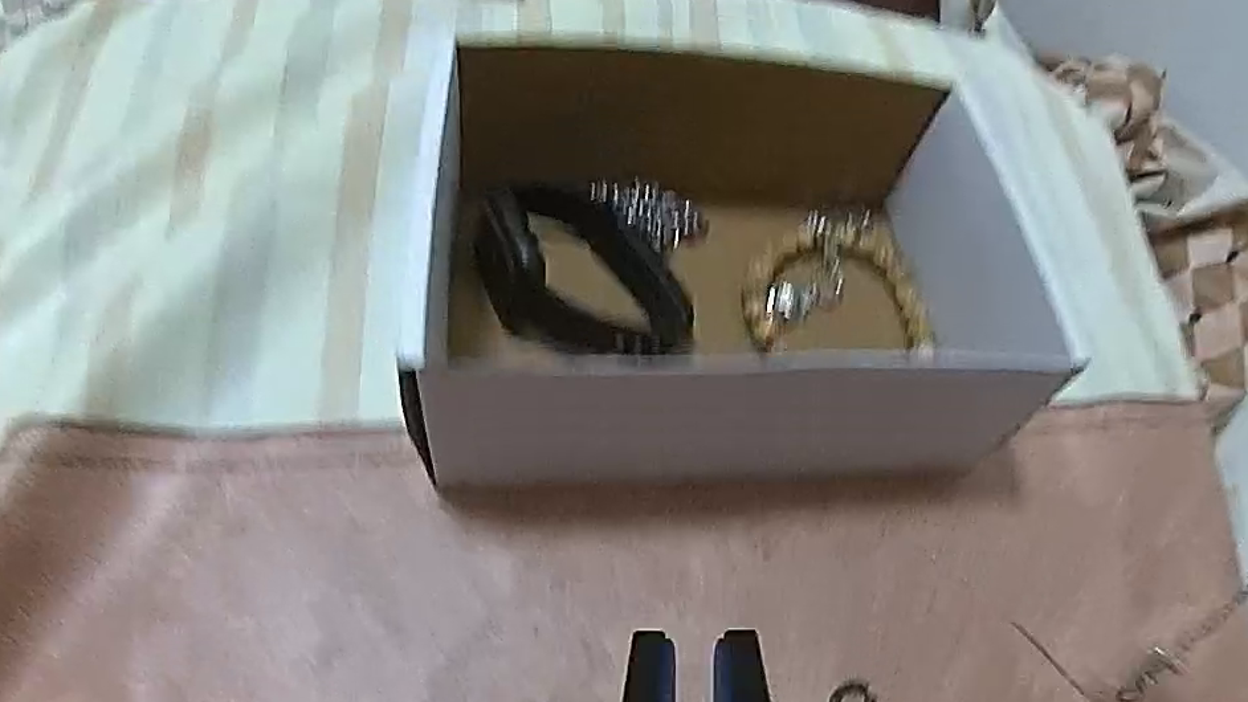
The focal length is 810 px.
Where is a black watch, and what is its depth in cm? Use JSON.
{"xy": [508, 249], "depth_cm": 23.8}
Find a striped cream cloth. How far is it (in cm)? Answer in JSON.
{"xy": [154, 220], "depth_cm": 24.6}
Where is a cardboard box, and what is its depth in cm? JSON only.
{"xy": [765, 142], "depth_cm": 28.0}
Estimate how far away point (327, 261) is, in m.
0.255
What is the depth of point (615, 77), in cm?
24.5
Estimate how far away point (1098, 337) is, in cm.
31.9
